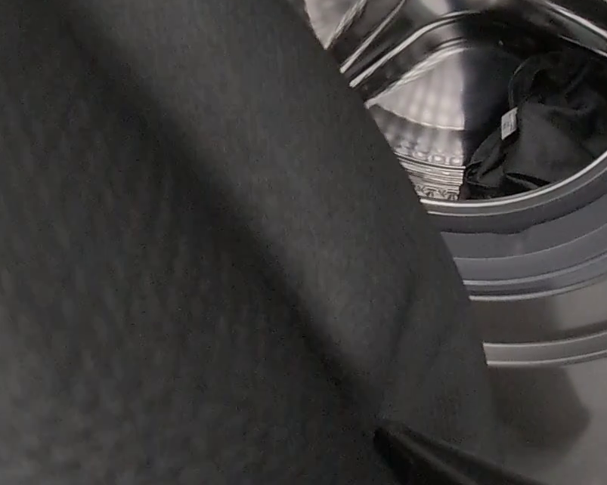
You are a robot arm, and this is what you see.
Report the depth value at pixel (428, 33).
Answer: 43.5 cm.
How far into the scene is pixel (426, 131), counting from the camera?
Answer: The depth is 53.4 cm.
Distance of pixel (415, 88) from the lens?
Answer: 49.4 cm, roughly.
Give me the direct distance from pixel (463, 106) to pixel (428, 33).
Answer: Estimated: 10.3 cm.
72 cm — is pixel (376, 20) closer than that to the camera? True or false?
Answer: true
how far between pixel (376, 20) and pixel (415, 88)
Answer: Somewhere around 9.7 cm.
